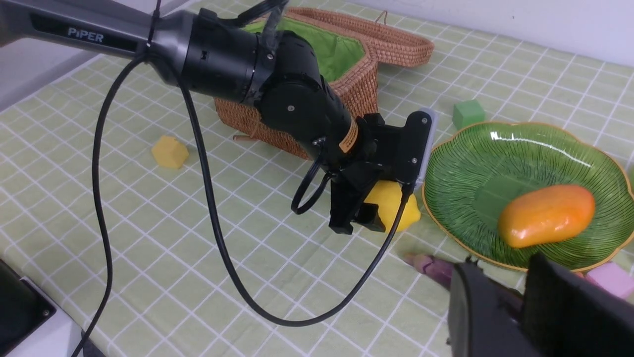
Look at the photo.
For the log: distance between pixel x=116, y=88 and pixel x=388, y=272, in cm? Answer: 35.2cm
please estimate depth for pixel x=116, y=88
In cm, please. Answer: 39.8cm
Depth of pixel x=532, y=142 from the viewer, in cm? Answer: 62.4cm
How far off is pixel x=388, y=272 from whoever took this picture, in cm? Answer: 54.1cm
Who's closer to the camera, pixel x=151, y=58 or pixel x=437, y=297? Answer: pixel x=151, y=58
